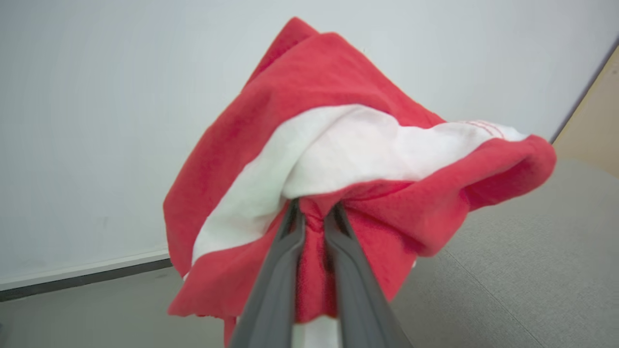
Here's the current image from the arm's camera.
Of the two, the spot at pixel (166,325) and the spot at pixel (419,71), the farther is the spot at pixel (419,71).
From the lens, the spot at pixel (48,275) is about 21 in away.
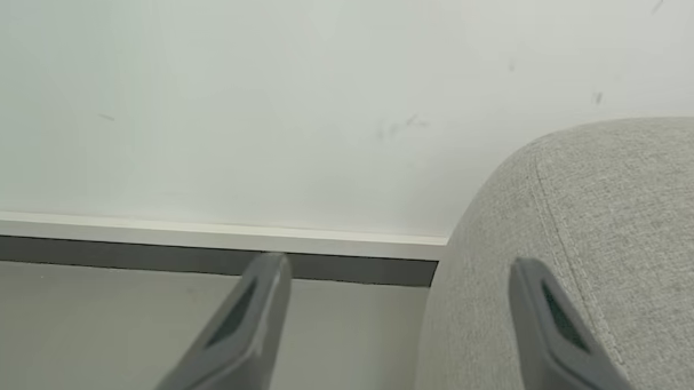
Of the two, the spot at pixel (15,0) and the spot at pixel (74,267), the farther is the spot at pixel (74,267).
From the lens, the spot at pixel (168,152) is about 24 in away.
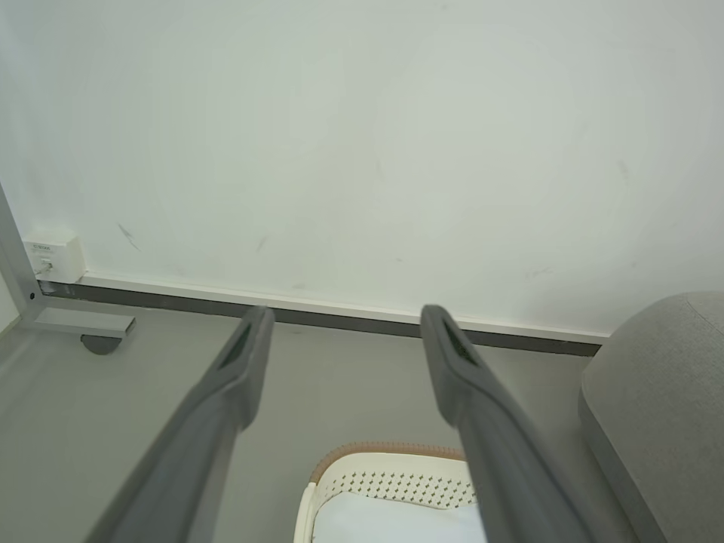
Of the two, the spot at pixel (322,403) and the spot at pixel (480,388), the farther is the spot at pixel (322,403).
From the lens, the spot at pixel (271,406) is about 25 in away.
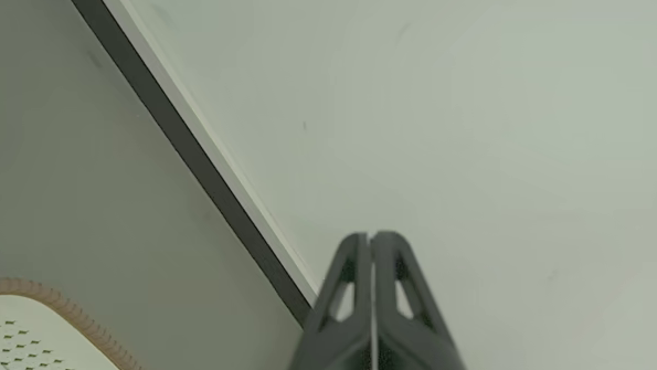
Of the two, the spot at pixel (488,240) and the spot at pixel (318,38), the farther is the spot at pixel (488,240).
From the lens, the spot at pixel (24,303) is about 16 in away.
